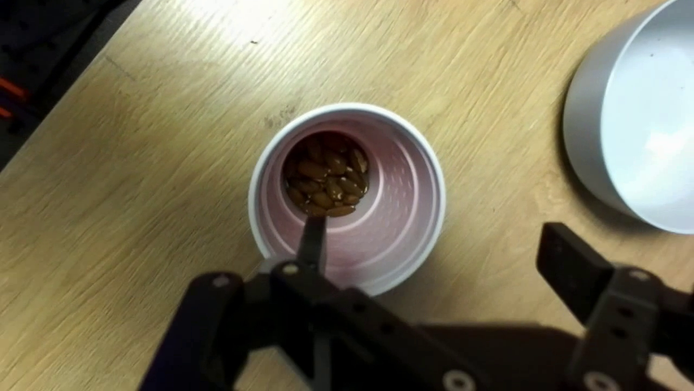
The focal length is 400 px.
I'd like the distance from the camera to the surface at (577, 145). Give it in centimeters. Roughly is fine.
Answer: 31cm
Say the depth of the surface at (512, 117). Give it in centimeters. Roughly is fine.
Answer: 32cm
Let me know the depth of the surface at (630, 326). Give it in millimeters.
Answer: 87mm
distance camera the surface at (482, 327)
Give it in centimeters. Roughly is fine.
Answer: 10cm
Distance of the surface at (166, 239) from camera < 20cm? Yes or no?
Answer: no
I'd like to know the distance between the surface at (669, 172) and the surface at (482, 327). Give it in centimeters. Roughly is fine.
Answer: 36cm
